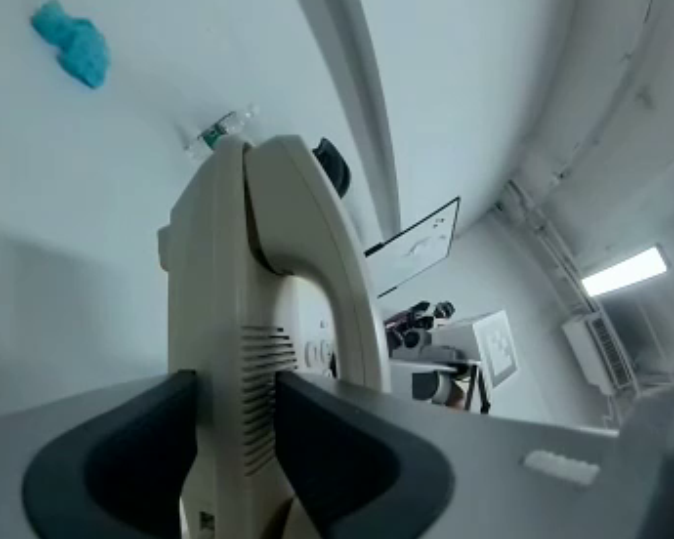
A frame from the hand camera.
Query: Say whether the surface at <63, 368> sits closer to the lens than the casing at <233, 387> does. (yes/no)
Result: No
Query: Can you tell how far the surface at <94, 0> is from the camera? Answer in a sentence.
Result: I'd estimate 41.6 cm.
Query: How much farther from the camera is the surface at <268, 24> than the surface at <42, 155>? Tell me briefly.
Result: Approximately 62.2 cm.
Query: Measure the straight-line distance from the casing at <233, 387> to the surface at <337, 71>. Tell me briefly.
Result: Around 145.5 cm, point to point.
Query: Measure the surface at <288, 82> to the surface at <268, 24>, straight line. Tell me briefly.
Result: Around 29.5 cm.
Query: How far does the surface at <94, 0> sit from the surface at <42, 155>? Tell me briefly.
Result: About 67.6 cm apart.
